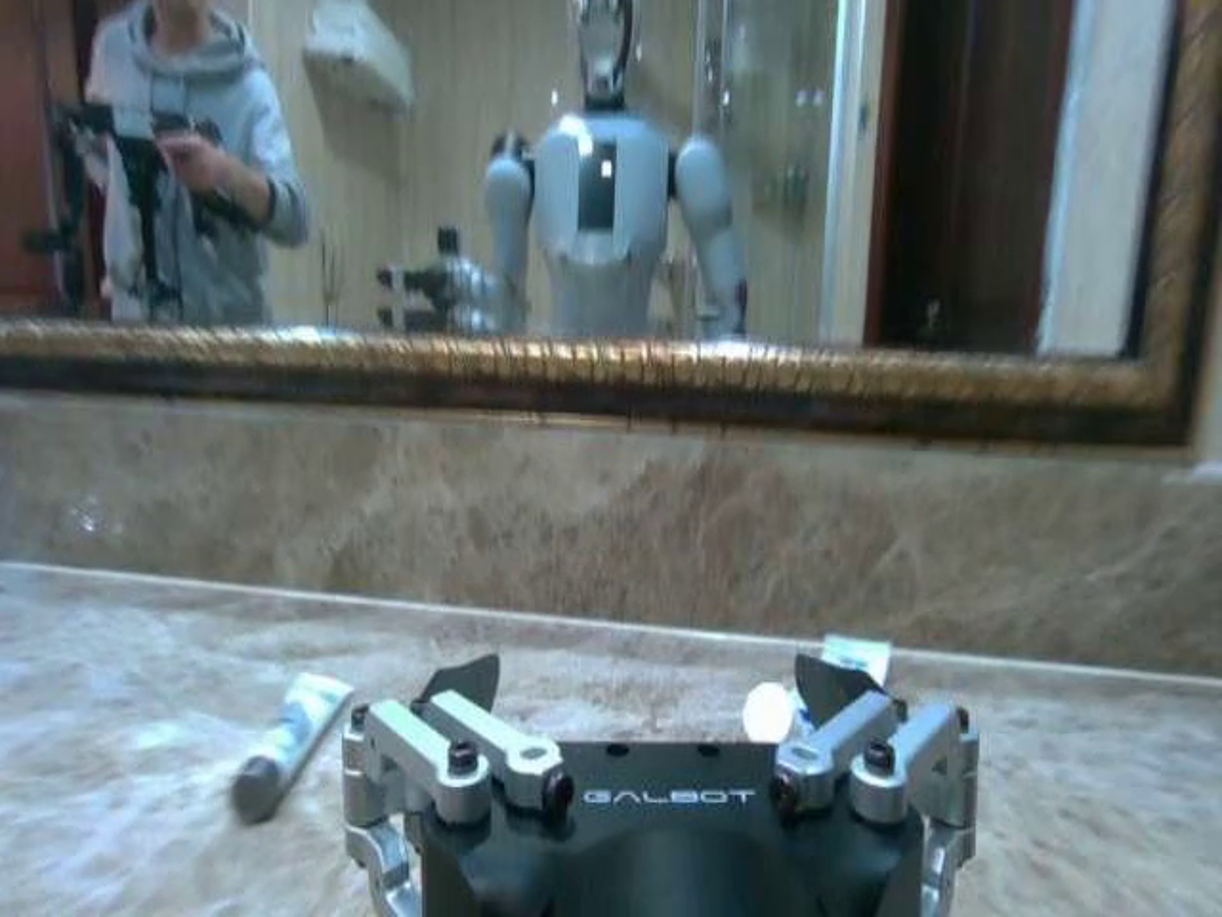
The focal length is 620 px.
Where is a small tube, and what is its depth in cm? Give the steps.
Pixel: (287, 742)
Opposite edges: (265, 734), (307, 760)
Span in pixels = sqrt((307 - 265)**2 + (760 - 734)**2) = 49 px
Actual span ~ 2.7 cm
Distance from the camera = focal length * actual span / span in pixels = 620 * 2.7 / 49 = 34.2 cm
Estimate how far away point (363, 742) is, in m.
0.15
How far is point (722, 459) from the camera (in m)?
0.50
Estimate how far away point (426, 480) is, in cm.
53.2
